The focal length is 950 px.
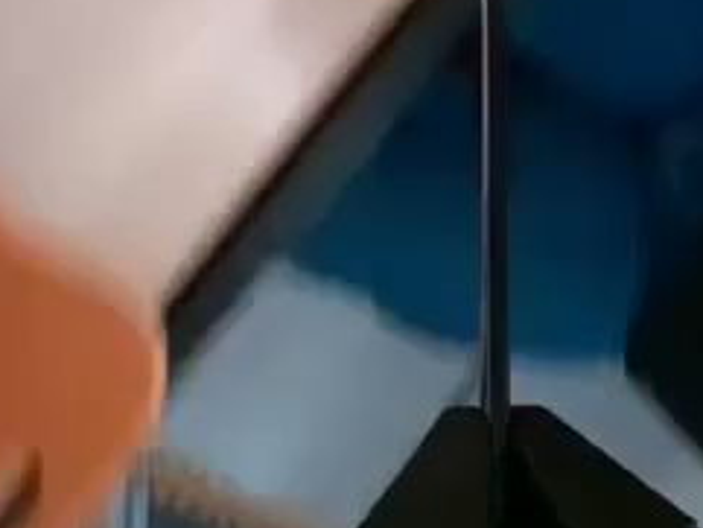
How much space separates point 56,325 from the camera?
0.767ft

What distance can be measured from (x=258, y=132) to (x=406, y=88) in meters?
0.064

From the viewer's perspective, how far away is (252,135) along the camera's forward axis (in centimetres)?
32.4

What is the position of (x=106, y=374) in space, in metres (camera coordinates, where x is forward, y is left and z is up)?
(0.226, 0.057, -0.026)

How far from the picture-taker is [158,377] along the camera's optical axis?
221 millimetres

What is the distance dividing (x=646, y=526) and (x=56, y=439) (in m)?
0.188

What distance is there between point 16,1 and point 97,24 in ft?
0.079

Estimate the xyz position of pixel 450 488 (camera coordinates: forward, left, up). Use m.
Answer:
(0.081, -0.009, -0.019)

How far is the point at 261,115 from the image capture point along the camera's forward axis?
32.3 centimetres

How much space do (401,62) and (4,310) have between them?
0.563 feet

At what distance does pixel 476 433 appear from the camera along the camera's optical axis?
0.095 m

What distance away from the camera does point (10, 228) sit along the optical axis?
0.794 feet

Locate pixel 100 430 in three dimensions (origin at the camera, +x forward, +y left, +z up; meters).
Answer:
(0.227, 0.059, -0.040)

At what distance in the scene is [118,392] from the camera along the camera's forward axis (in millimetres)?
225

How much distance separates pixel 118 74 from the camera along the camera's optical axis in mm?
280

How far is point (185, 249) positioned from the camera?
0.327 meters

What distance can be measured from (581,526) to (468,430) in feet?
0.080
